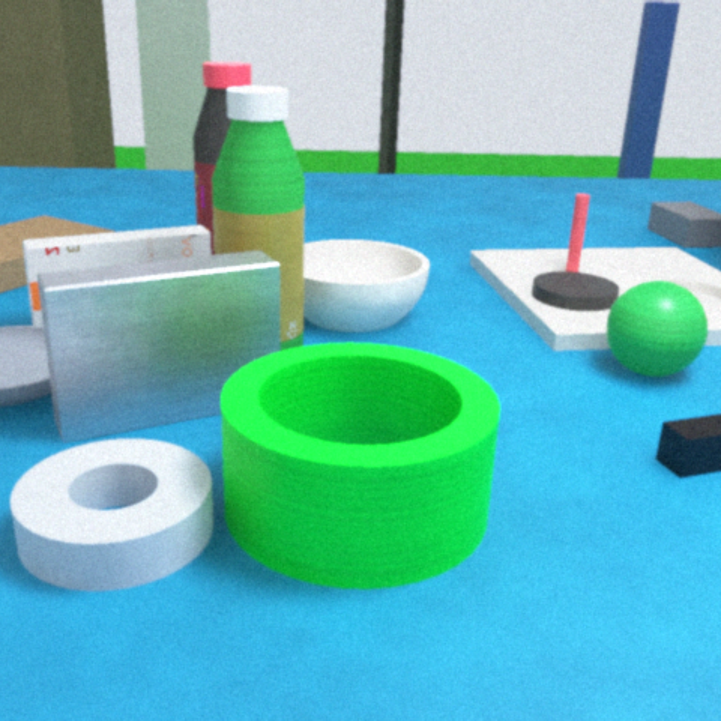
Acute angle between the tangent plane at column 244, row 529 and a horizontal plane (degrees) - 90°
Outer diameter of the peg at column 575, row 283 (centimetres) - 5 centimetres
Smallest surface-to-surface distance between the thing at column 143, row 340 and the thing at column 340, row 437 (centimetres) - 4 centimetres
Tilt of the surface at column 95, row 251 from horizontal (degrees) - 90°
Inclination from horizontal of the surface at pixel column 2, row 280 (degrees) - 90°
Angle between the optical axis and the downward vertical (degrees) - 67°
